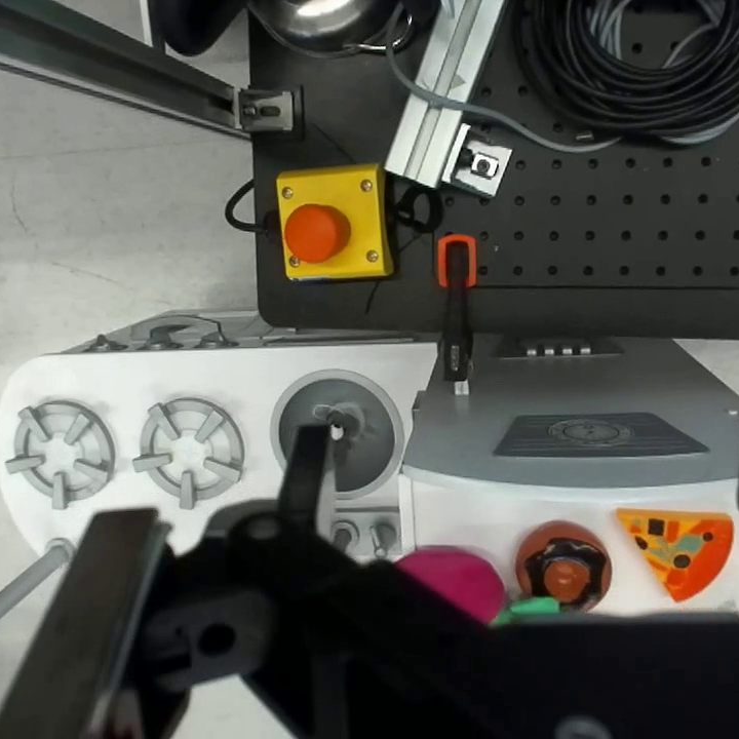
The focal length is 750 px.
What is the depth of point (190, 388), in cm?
93.4
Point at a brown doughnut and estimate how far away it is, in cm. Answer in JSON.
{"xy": [565, 568], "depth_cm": 47.8}
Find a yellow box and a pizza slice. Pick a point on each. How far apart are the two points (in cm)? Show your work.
Yellow box: at (370, 209), depth ≈ 52.1 cm
Pizza slice: at (677, 549), depth ≈ 47.5 cm
Offset across the image ≈ 29.8 cm
Depth offset = 52.1 − 47.5 = 4.6 cm
Distance = √(offset across the image² + depth offset²) = √(29.8² + 4.6²) = 30.2 cm
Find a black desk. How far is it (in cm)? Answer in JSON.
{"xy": [631, 310], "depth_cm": 56.4}
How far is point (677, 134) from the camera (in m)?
0.508
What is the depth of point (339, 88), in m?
0.558
